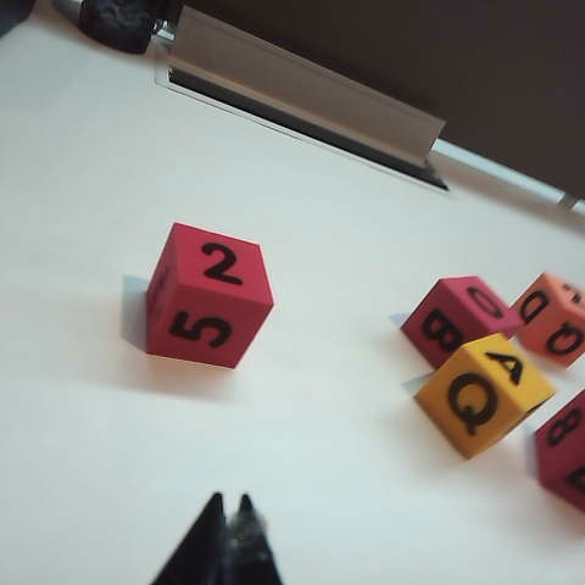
### How far must I translate sideways so my jaws align with the orange block at [563, 319]? [centimeters] Round it.
24 cm to the right.

### What's the spacing between the jaw tips and the pinkish-red block at [209, 299]? [centimeters] Round it.
The pinkish-red block at [209, 299] is 18 cm away.

### How far would my fingertips travel in a straight line to get to the yellow cube at [488, 386]? [centimeters] Round it.
I estimate 26 cm.

